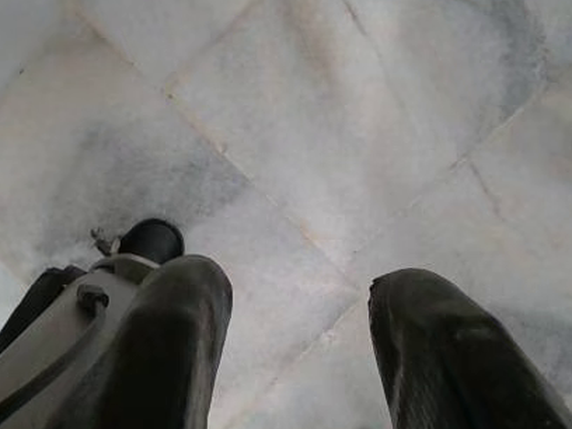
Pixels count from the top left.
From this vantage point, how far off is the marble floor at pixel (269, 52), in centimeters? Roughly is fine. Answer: Around 63 centimeters.
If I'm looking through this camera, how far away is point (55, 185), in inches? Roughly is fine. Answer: Around 24 inches.
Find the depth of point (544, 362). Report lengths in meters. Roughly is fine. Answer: Around 0.73 meters.
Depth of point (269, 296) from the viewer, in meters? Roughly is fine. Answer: Around 0.66 meters.
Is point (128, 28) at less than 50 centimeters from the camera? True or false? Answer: False.
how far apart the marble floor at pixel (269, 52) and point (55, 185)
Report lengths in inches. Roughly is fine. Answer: Around 11 inches.
